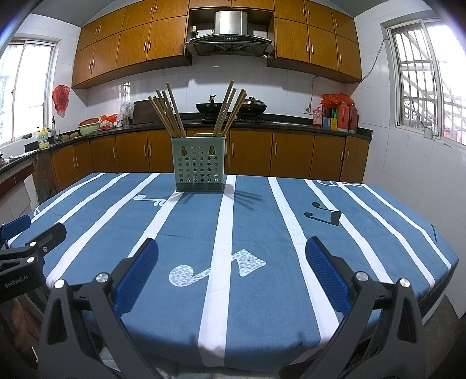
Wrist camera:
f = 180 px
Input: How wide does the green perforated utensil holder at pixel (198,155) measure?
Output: Maybe 12.9 cm.
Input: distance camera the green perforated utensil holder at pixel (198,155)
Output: I'd say 42.9 cm.
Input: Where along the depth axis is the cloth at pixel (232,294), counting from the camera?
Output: About 19.4 cm from the camera.
